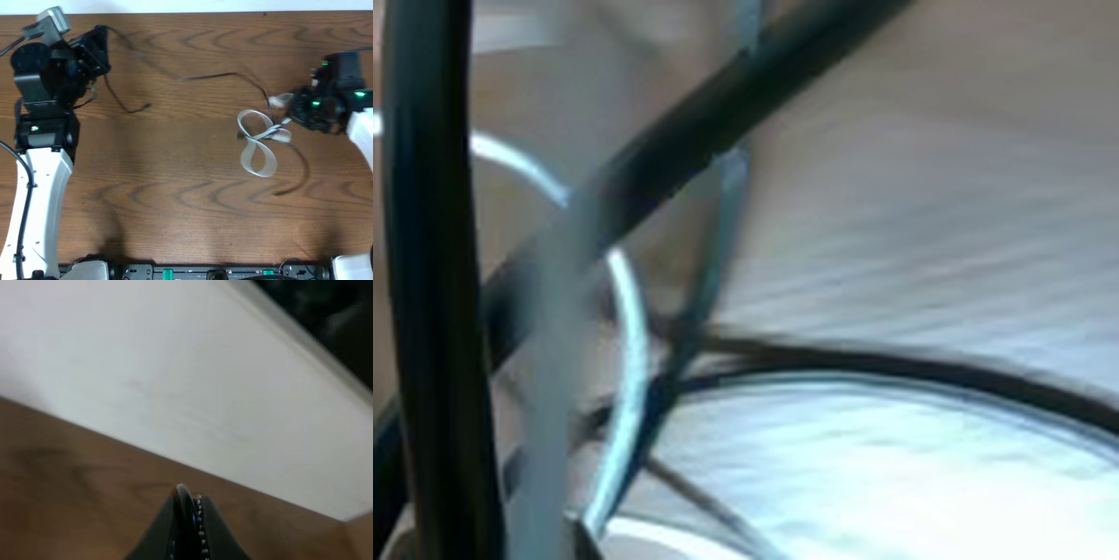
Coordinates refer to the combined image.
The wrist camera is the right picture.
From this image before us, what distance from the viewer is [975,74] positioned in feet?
0.64

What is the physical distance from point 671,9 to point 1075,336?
8.0 centimetres

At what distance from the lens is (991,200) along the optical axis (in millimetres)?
201

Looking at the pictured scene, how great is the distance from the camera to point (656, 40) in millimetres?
205

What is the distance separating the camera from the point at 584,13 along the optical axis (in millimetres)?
207

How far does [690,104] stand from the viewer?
204mm

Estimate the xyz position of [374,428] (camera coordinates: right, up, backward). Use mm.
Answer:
(-73, -30, -239)

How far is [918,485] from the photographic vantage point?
21.7cm

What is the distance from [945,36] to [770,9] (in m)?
0.03

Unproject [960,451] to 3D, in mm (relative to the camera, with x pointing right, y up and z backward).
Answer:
(33, -27, -214)

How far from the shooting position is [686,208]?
213 millimetres

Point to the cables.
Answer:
(443,135)

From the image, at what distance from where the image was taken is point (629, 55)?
0.21 meters

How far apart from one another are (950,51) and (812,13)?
21 mm

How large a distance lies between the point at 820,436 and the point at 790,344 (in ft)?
0.06
